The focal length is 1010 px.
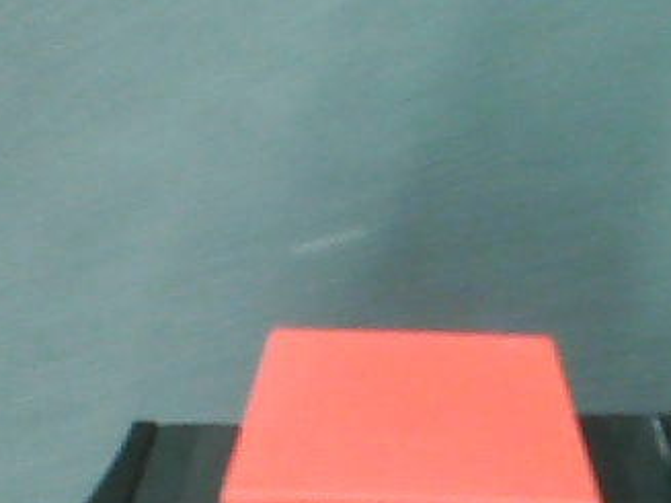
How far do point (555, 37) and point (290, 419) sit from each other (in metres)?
0.182

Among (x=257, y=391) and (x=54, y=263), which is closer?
(x=257, y=391)

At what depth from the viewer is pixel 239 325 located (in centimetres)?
24.9

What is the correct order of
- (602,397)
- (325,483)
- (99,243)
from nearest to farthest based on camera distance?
(325,483) → (602,397) → (99,243)

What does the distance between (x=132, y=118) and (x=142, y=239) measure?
0.032 metres

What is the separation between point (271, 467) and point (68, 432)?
0.166 metres

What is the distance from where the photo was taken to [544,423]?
0.329ft

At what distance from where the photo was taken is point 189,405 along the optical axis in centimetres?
24.6

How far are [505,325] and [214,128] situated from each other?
0.089m

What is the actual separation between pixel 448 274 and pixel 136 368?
0.258ft

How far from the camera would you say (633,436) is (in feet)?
0.352

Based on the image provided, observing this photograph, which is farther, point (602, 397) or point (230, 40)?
point (230, 40)

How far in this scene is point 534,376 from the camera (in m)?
0.109

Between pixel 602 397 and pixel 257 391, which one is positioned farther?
pixel 602 397

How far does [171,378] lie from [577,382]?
0.317 ft

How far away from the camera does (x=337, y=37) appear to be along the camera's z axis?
0.863 ft

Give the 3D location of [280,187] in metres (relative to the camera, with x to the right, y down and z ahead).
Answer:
(-0.014, -0.016, 0.256)

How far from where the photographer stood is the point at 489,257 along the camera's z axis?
0.247 metres

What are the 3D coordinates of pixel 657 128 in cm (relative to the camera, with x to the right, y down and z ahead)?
(8.0, -3.1, 25.0)

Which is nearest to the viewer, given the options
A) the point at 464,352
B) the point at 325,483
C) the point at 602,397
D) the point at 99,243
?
the point at 325,483

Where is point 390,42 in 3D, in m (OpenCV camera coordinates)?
(0.014, -0.054, 0.262)

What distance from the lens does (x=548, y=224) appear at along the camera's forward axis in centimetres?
24.7

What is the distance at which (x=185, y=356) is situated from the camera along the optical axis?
0.249 m
